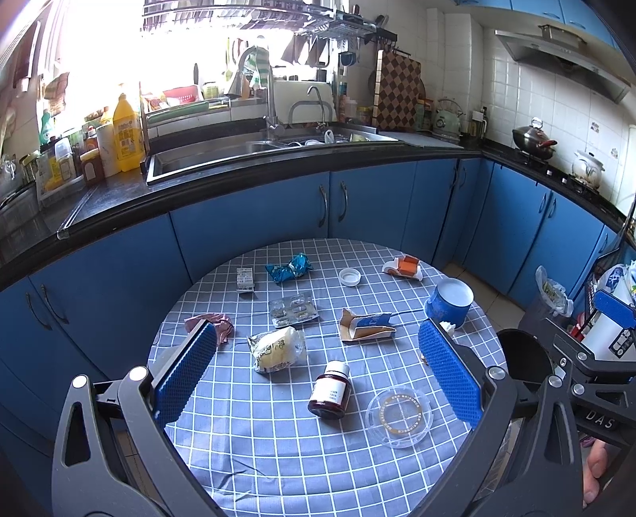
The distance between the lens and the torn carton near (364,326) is 14.2 in.
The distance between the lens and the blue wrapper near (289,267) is 17.2 in.
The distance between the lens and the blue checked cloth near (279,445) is 8.6 in.
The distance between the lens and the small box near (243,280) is 16.6 in.
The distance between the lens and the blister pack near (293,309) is 15.0 in.
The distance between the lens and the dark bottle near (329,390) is 9.5 in.
